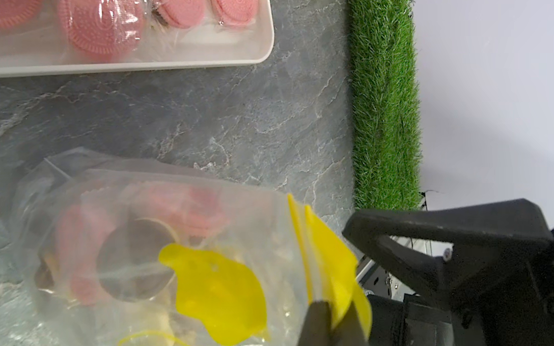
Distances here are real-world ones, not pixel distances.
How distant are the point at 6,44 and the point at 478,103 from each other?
0.643 m

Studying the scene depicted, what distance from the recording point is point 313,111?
40.1cm

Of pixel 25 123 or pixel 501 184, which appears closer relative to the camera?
pixel 25 123

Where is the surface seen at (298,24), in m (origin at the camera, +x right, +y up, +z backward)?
(0.026, 0.159, -0.374)

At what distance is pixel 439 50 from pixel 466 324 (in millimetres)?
581

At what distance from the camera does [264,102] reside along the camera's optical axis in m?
0.340

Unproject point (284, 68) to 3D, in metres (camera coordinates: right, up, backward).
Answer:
(0.010, 0.105, -0.360)

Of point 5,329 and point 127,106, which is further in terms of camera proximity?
point 127,106

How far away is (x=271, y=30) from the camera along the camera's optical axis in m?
0.305

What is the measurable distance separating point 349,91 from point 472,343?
0.373 m

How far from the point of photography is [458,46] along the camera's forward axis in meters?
0.569

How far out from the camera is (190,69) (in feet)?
0.913

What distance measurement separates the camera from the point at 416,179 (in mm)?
542

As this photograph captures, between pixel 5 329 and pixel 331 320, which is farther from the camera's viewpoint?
pixel 5 329

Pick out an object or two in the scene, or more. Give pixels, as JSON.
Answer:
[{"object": "yellow zip strip", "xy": [331, 255]}]

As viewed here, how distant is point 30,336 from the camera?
8.59 inches

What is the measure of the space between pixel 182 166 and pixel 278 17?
0.590 ft

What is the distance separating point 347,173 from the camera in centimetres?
46.1
